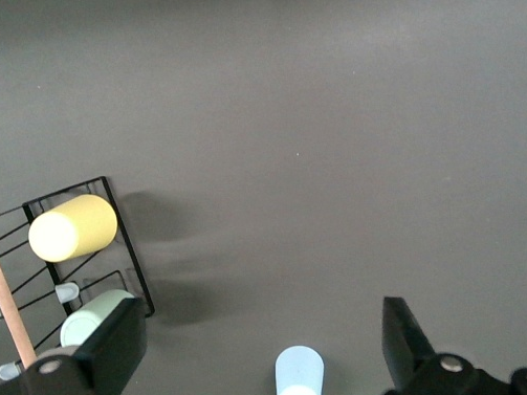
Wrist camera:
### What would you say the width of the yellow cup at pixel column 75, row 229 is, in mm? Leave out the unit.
65

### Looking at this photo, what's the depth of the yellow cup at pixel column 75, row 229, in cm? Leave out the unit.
46.2

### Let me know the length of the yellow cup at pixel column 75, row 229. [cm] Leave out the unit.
10.2

